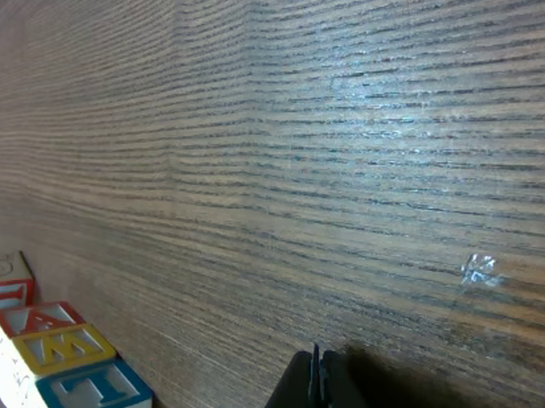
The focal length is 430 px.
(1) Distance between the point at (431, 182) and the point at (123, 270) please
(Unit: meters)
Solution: 0.131 m
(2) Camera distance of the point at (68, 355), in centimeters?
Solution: 17.1 cm
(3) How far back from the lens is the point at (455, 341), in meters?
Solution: 0.076 m
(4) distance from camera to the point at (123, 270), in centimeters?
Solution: 17.3 cm
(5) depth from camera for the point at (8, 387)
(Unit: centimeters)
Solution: 17.7 cm
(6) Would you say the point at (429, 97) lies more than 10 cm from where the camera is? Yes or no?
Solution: no
